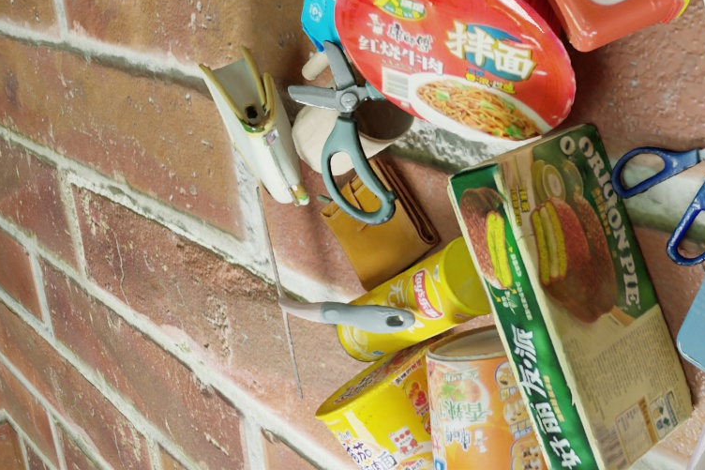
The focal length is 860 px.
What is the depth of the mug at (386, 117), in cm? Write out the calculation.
Opposite edges: (302, 66), (403, 138)
Physical size ≈ 11.9 cm
Apparent size = √((403 − 302)² + (138 − 66)²) = 124 px
Depth = focal length × physical size ÷ apparent size = 860 × 11.9 ÷ 124 = 82.5 cm
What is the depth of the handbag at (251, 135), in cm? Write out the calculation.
Opposite edges: (241, 49), (309, 202)
Physical size ≈ 17.5 cm
Apparent size = √((309 − 241)² + (202 − 49)²) = 167 px
Depth = focal length × physical size ÷ apparent size = 860 × 17.5 ÷ 167 = 90.1 cm
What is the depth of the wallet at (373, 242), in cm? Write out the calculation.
Opposite edges: (350, 180), (405, 268)
Physical size ≈ 10.8 cm
Apparent size = √((405 − 350)² + (268 − 180)²) = 104 px
Depth = focal length × physical size ÷ apparent size = 860 × 10.8 ÷ 104 = 89.3 cm
